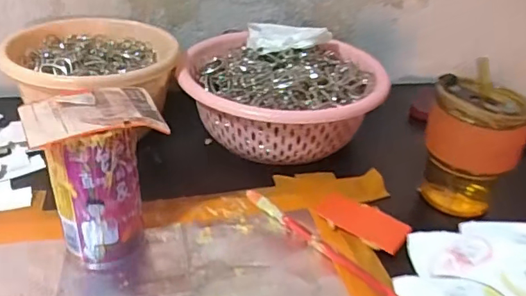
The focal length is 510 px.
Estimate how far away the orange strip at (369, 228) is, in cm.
46.7
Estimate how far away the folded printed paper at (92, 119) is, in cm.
36.9
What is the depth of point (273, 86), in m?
0.52
